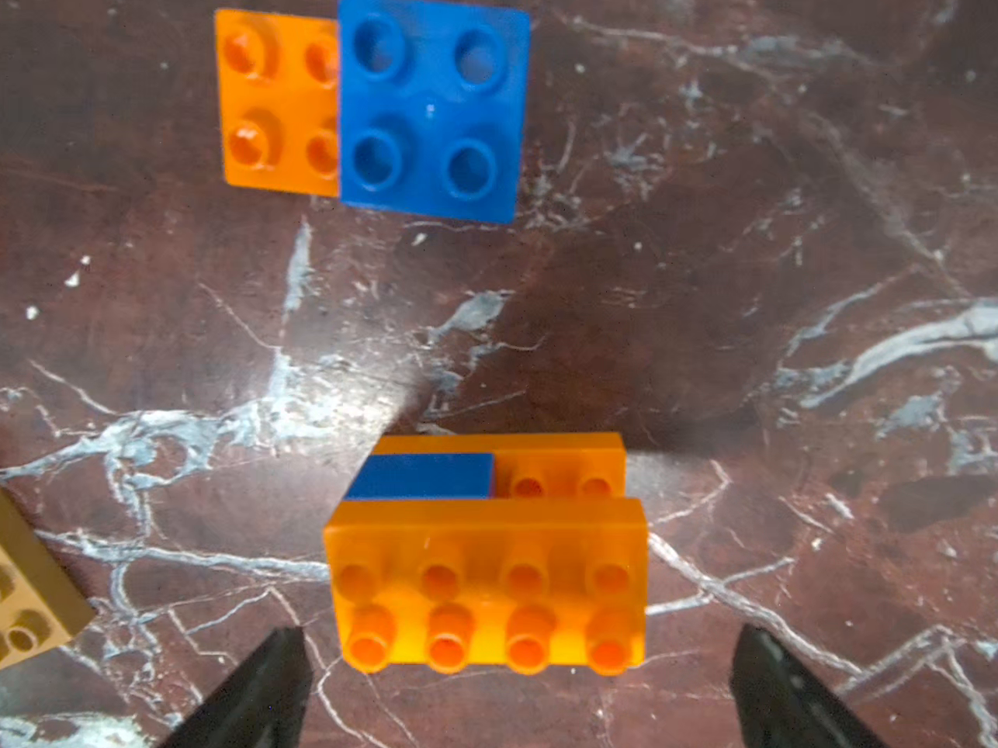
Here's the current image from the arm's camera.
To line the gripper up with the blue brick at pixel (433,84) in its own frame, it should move 15 millimetres to the left and 87 millimetres up.
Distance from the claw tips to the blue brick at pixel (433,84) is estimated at 95 millimetres.
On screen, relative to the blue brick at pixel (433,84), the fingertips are lower.
